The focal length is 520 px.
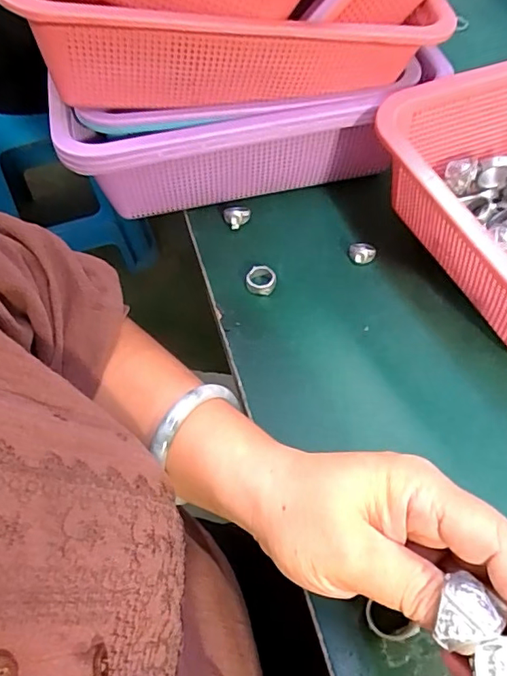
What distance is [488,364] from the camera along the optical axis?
36.2 centimetres

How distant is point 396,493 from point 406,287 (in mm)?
232

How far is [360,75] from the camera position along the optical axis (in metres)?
0.40

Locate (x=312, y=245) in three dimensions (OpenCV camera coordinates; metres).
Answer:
(0.047, -0.075, 0.429)

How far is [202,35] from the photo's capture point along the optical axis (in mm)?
320

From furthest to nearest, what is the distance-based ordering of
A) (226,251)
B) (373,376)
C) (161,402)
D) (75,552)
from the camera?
(226,251) > (373,376) > (161,402) > (75,552)

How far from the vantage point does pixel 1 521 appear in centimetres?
16.4

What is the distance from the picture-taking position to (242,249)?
42.6 cm

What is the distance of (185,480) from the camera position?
25.0cm

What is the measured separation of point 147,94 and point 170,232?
1031mm

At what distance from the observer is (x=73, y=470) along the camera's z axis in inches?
7.60

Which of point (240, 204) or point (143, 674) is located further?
point (240, 204)

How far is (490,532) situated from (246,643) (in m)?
0.22

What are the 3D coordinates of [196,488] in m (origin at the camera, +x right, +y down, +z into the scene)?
(-0.028, 0.073, 0.247)

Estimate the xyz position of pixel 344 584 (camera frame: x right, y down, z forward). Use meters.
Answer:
(0.034, 0.094, 0.196)

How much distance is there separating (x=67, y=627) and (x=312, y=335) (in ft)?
0.84

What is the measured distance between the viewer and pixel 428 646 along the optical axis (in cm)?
25.9

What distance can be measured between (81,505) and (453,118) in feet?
1.26

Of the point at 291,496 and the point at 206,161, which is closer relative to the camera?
the point at 291,496

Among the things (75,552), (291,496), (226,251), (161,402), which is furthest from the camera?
(226,251)

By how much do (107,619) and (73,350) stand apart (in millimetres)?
144

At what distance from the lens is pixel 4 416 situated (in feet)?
0.60

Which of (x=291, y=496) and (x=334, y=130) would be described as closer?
(x=291, y=496)
